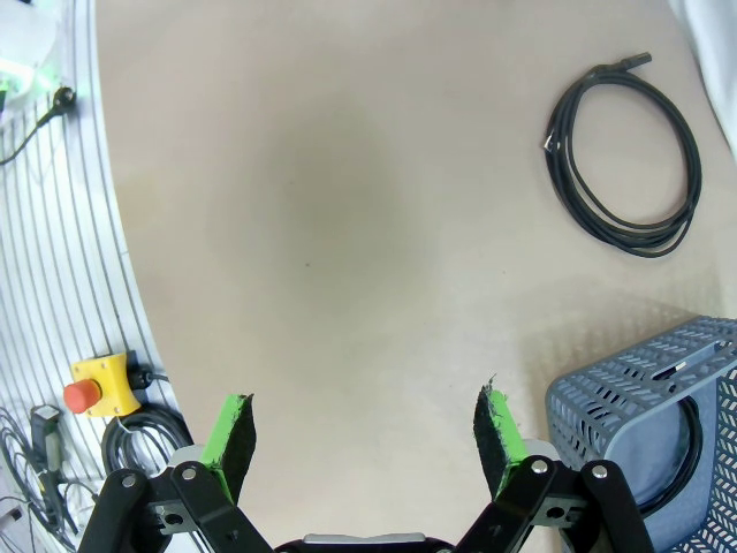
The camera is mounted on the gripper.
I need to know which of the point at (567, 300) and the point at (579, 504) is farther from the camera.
the point at (567, 300)

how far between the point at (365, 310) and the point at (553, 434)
0.190 m

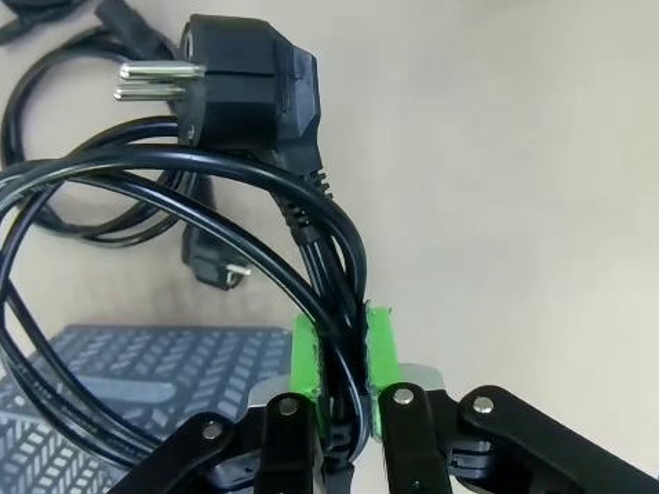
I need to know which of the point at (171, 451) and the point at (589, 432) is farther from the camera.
the point at (589, 432)

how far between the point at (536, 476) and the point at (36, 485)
0.372 m

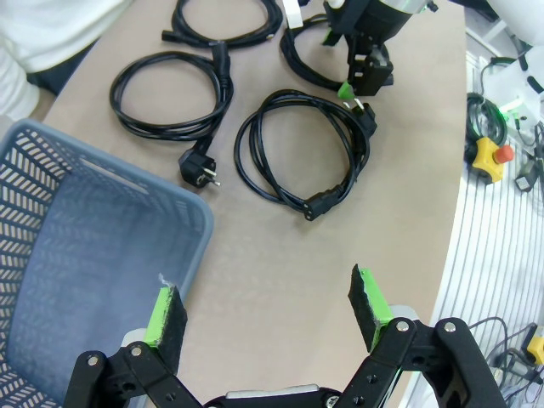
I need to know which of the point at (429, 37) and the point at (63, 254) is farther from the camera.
the point at (429, 37)

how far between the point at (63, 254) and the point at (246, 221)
0.229 m

